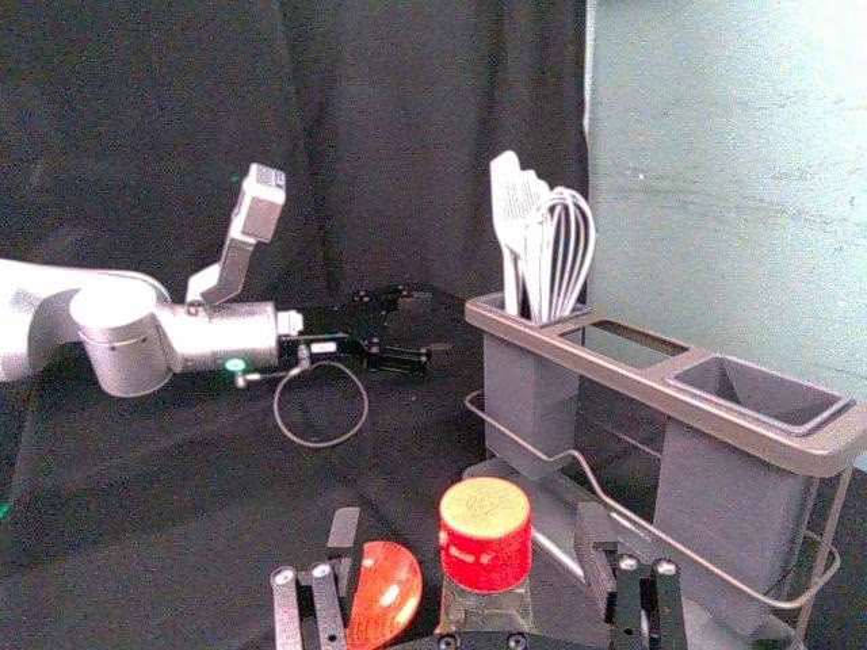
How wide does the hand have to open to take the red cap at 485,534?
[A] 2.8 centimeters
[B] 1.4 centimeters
A

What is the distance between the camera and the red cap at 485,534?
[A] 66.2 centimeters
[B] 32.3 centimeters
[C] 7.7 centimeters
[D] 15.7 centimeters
D

